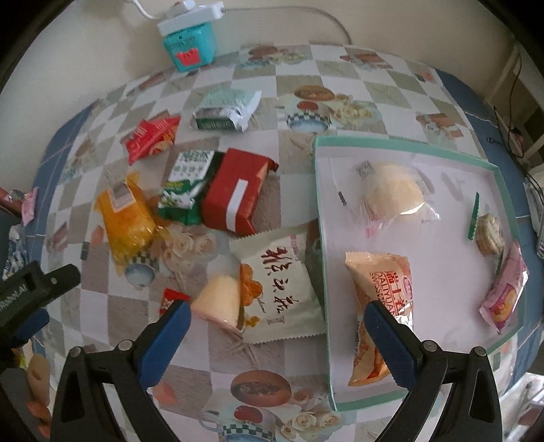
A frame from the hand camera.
Prompt: Please report the distance between the lens and the spot at (x=121, y=249). Report lengths in cm. Number only.
Response: 15.0

Prompt: Determine the distance from the spot at (x=399, y=136) to the spot at (x=278, y=143). Report lengths in cm. Number only.
Response: 15.1

Prompt: Say the depth of the spot at (x=399, y=136). Report lengths in cm. Number only.
Response: 20.2

Prompt: What's the camera's distance to the spot at (x=159, y=285) (cm)? Number only.
Response: 17.6

Prompt: Is the camera more than 10 centimeters away from the spot at (x=276, y=132)? Reply YES or NO.
Response: YES

Prompt: If I'm looking through this camera, how far away is the spot at (x=406, y=134) (cm)? Number only.
Response: 20.3

